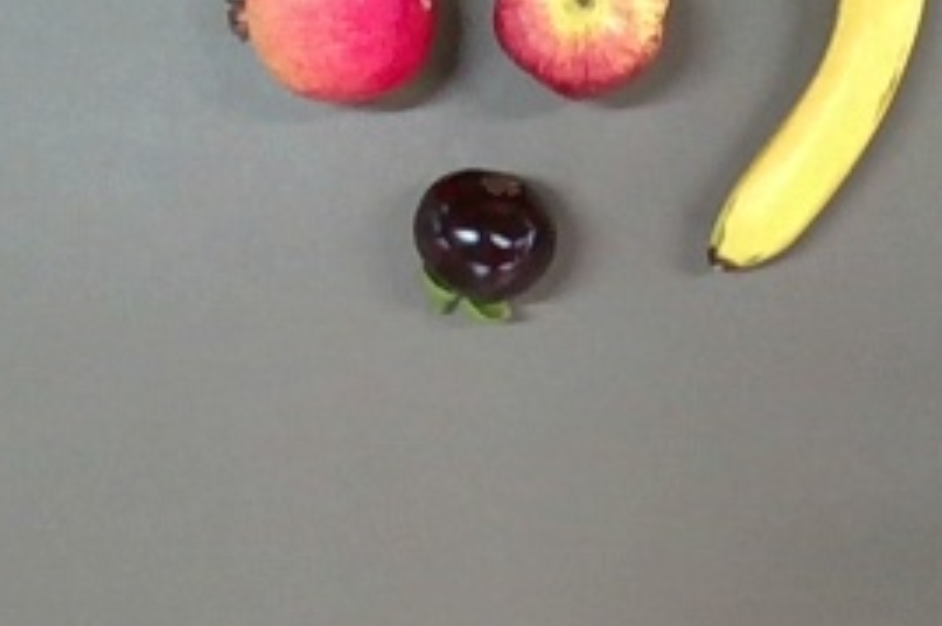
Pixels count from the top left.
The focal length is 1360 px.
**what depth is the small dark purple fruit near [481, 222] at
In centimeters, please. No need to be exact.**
57 centimeters.

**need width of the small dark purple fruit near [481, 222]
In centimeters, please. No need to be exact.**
6 centimeters.

